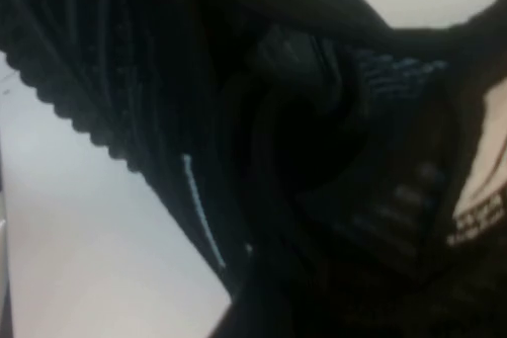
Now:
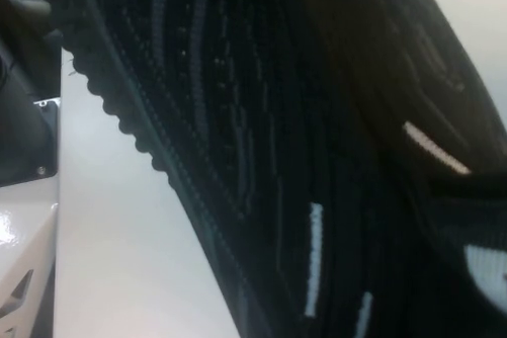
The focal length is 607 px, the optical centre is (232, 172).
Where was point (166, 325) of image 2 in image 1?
[122, 327]
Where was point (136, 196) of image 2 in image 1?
[81, 210]
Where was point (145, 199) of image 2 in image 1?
[90, 212]
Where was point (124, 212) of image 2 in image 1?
[72, 226]
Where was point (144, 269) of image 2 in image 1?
[95, 278]
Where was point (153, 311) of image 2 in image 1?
[108, 315]
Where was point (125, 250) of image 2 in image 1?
[76, 262]
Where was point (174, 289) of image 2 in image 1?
[126, 293]
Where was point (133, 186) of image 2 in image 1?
[77, 201]
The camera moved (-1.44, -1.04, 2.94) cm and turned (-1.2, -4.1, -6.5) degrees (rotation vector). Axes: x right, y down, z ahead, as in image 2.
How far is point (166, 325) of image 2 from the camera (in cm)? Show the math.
In image 1: (122, 327)
Lens distortion: small
With the camera's turn undone = (122, 327) rotated by (1.2, 4.1, 6.5) degrees = (151, 301)
Shift in y = 301 − 325 = -24 px
Pixels from centre = 301 − 172 = 129 px
Depth = (focal length × move down − pixels from centre × move ahead) ÷ shift = (607 × (-1.04) − 129 × 2.94) ÷ (-24) = (-631.28 − 379.26) ÷ (-24) = -1010.54 ÷ (-24) = 42.1 cm
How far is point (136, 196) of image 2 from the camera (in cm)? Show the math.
In image 1: (81, 210)
Lens distortion: small
With the camera's turn undone = (81, 210) rotated by (1.2, 4.1, 6.5) degrees = (124, 182)
Shift in y = 182 − 196 = -14 px
Pixels from centre = 182 − 172 = 10 px
Depth = (focal length × move down − pixels from centre × move ahead) ÷ shift = (607 × (-1.04) − 10 × 2.94) ÷ (-14) = (-631.28 − 29.4) ÷ (-14) = -660.68 ÷ (-14) = 47.2 cm
